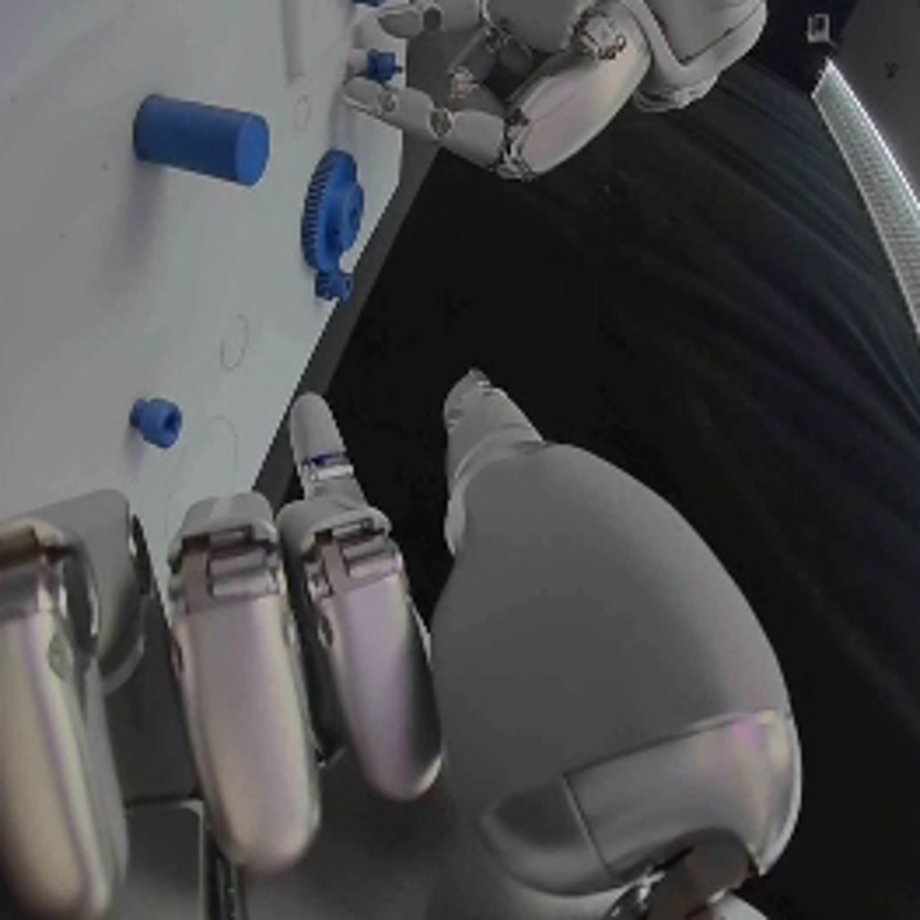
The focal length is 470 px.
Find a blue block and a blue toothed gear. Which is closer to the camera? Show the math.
Blue block: at (215, 141), depth: about 9.9 cm
Blue toothed gear: at (337, 201), depth: about 25.7 cm
Compare the depths: 9.9 < 25.7
Closer: blue block
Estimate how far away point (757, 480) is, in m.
0.87
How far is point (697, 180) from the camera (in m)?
1.25
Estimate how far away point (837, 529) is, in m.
0.87
